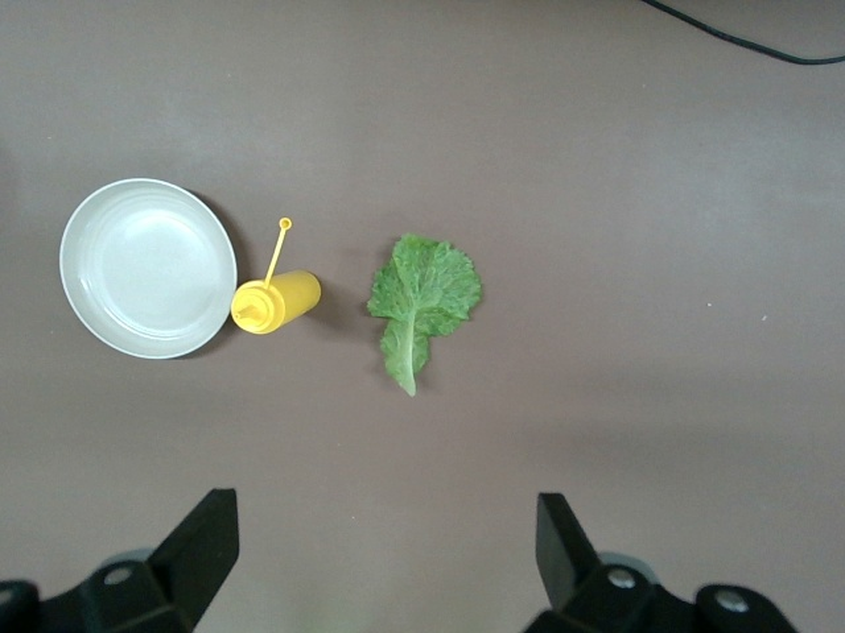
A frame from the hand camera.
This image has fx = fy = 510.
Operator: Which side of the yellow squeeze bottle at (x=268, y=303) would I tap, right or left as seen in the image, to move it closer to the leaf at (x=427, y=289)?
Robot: Left
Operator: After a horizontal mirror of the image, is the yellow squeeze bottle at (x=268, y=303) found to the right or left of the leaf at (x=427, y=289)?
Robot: Right
